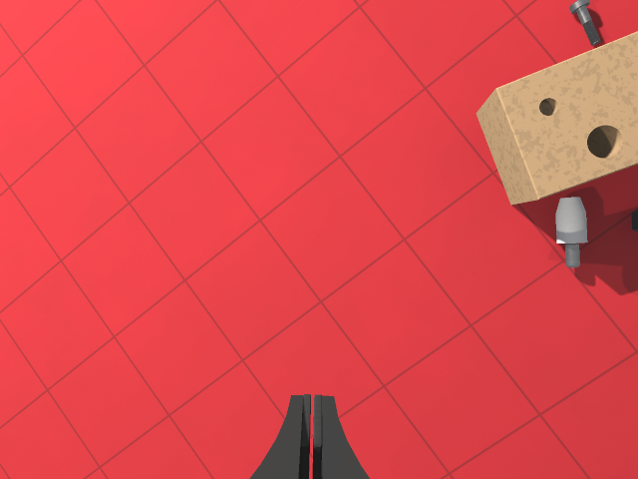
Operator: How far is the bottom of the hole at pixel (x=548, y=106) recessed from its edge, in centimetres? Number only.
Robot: 0.6
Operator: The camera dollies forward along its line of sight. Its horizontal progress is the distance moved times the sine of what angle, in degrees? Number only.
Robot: 9
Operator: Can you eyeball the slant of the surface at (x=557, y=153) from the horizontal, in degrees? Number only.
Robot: 0
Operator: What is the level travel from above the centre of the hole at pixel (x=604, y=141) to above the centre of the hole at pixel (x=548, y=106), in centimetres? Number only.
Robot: 2.4
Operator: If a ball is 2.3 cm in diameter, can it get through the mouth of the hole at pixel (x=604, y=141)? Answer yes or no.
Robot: No.
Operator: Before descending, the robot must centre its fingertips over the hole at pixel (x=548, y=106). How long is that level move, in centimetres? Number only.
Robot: 13.0
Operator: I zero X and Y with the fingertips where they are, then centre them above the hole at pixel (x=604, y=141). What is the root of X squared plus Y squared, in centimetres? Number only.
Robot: 13.4
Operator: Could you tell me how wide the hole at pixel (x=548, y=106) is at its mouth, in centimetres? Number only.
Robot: 0.7
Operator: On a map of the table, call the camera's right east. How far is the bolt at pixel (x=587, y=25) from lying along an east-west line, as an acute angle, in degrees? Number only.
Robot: 68
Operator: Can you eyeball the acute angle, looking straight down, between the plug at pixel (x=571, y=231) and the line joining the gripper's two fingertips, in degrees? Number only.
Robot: 86
